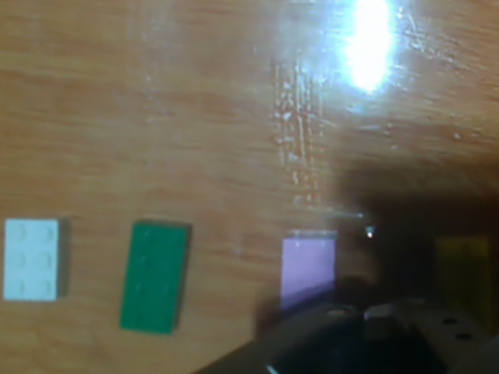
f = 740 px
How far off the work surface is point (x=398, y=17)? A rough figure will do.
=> It's 0 inches up.
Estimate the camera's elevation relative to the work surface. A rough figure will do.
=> The camera is at 9 inches.
